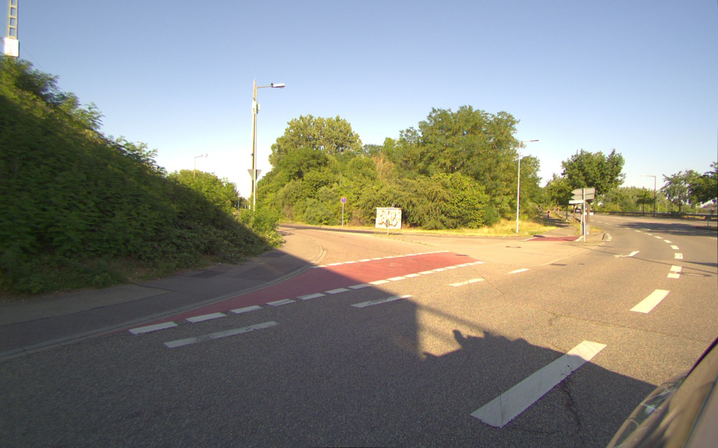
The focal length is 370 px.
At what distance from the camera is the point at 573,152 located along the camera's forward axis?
126 feet

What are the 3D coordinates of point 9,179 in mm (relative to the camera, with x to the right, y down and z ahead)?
(-7702, -870, 8288)

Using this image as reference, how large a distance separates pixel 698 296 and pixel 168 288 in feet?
34.8

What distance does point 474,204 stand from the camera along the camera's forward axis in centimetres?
3625

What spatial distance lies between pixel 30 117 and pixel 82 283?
19.0ft

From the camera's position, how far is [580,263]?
1261cm

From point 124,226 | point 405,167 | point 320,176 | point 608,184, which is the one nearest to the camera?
point 124,226

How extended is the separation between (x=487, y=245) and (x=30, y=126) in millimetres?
17963

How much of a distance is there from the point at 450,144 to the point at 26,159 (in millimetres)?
49753

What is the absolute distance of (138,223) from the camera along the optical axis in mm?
9407

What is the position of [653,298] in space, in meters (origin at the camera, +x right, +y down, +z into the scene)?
(5.81, 1.48, 7.21)

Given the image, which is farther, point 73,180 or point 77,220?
point 73,180

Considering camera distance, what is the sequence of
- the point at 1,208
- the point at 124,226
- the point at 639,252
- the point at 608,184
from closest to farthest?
1. the point at 1,208
2. the point at 124,226
3. the point at 639,252
4. the point at 608,184

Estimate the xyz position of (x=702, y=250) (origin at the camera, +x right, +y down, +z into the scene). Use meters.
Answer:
(16.38, 1.39, 17.44)

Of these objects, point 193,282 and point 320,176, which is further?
point 320,176

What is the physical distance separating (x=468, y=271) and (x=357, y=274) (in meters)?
3.18

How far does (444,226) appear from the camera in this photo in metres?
37.0

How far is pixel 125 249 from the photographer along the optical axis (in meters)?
8.02

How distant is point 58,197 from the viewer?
7.59m

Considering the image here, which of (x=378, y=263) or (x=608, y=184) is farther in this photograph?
(x=608, y=184)

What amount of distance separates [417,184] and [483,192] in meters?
7.26

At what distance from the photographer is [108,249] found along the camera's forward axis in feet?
25.9

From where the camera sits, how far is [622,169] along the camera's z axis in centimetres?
3556
